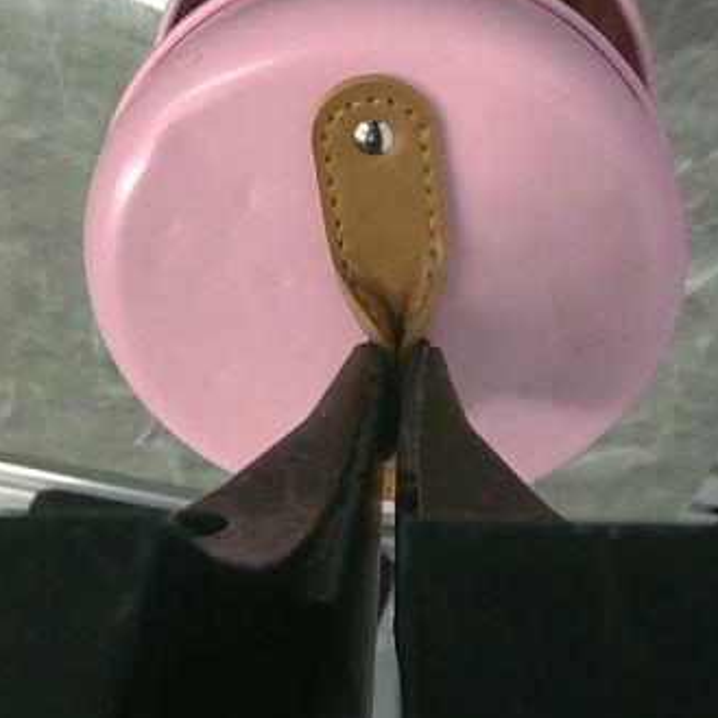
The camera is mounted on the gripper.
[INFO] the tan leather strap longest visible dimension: 2in
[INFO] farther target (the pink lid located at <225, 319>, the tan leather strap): the pink lid
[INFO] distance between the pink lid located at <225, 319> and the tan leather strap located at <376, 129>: 2in
